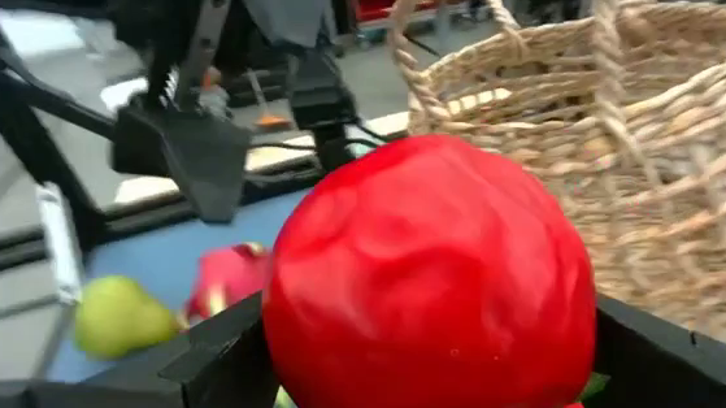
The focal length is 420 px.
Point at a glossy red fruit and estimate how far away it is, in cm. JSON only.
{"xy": [430, 309], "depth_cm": 5.9}
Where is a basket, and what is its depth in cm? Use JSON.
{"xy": [681, 218], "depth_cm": 23.0}
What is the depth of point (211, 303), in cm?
34.8
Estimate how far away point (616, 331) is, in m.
0.08
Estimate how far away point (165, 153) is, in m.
0.18
